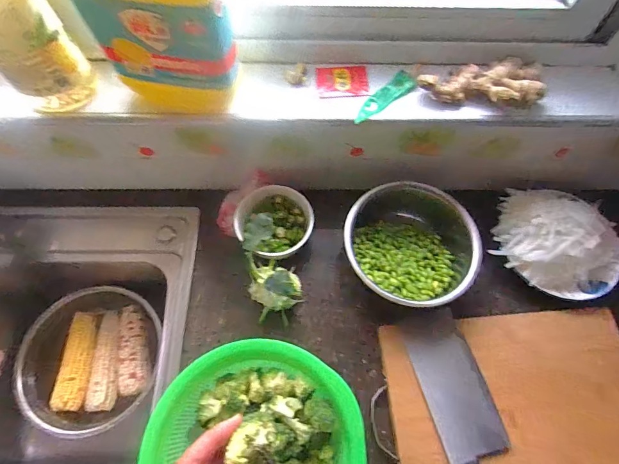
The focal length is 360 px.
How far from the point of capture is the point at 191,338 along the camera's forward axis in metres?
0.507

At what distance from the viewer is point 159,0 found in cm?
31.1

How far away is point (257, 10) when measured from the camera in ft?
1.435

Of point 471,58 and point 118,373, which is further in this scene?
point 118,373

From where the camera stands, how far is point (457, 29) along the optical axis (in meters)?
0.465

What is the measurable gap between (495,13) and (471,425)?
52.7cm

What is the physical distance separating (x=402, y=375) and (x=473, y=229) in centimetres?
22.4

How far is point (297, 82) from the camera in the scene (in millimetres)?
473

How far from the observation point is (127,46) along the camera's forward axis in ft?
1.226

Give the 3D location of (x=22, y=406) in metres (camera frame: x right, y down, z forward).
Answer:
(-0.446, 0.271, 0.553)

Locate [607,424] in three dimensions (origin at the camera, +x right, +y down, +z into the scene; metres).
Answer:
(0.381, 0.246, 0.455)

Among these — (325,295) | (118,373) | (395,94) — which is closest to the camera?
(395,94)

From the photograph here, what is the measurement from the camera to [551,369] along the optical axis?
18.97 inches

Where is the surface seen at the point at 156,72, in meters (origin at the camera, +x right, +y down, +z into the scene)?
(-0.172, -0.179, 0.400)

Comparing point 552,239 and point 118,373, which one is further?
point 118,373

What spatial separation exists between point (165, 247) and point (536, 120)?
568 millimetres

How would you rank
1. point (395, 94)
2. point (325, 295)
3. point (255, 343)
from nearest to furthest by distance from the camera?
point (255, 343)
point (395, 94)
point (325, 295)

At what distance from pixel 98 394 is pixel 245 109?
20.59 inches

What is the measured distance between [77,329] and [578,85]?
2.826 ft

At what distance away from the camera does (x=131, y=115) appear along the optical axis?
1.520 ft

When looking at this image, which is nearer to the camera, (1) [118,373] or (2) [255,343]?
(2) [255,343]

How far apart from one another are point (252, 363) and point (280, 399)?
2.49 inches

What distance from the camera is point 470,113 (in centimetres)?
45.8
